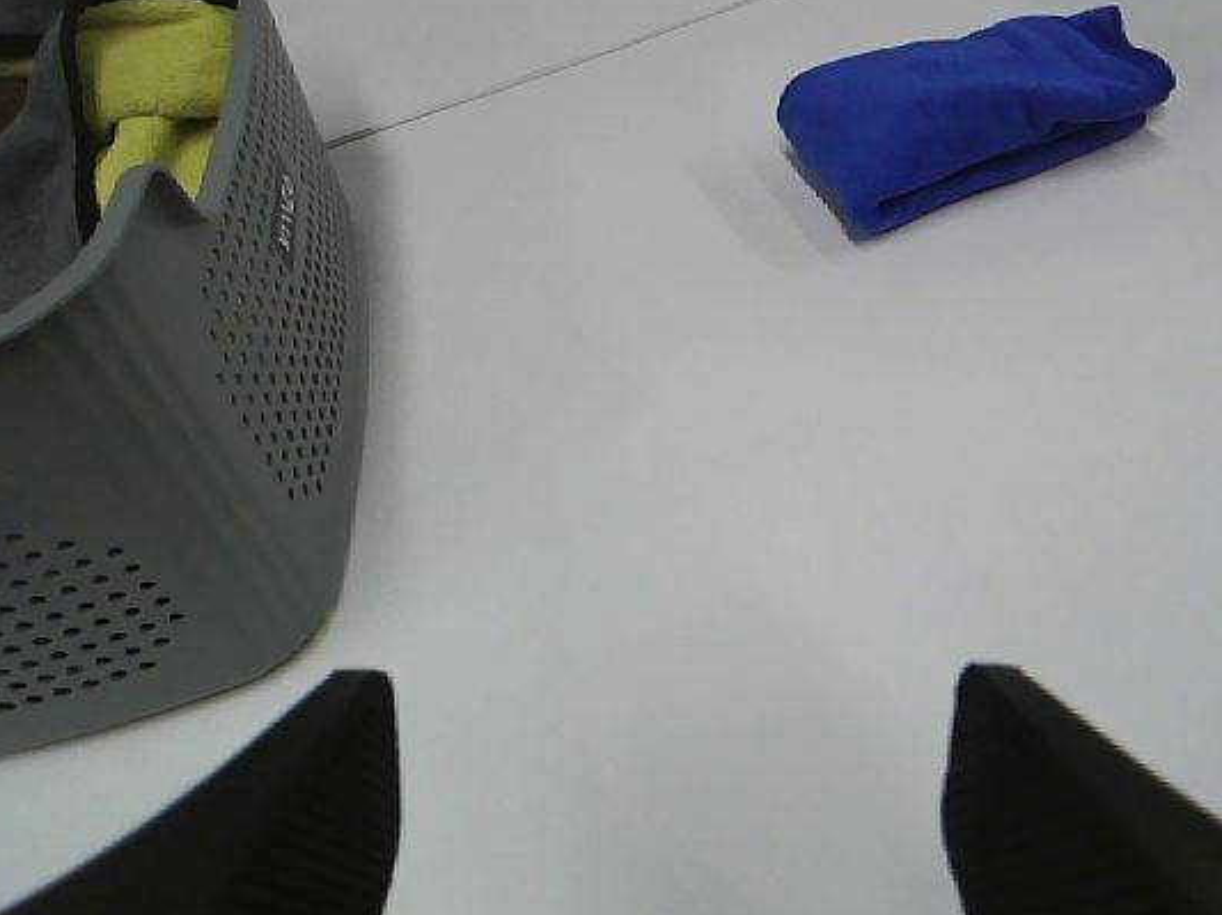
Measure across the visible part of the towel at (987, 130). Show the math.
Real span ~ 7.9 cm
Edge pixels: (953, 40), (1008, 183)
Span in pixels = sqrt((1008 - 953)**2 + (183 - 40)**2) = 153 px
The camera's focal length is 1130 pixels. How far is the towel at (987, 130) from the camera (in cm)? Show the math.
Distance = focal length * real span / span in pixels = 1130 * 7.9 / 153 = 58.3 cm
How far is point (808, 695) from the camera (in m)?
0.406
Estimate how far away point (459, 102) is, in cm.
71.2
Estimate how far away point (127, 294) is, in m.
0.327
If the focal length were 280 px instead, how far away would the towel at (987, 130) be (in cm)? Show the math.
Distance = focal length * real span / span in pixels = 280 * 7.9 / 153 = 14.5 cm
